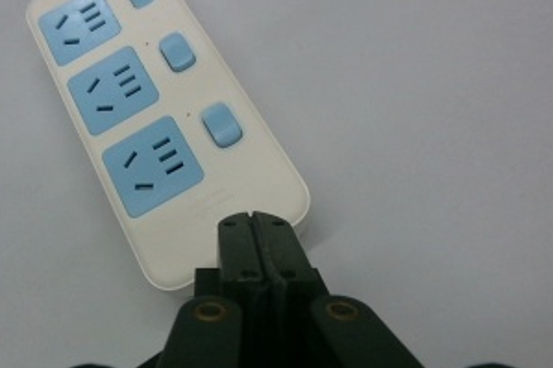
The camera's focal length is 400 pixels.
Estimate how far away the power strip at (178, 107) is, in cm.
16.7
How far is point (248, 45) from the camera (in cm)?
20.6
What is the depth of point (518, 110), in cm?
17.4
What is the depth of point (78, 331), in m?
0.181
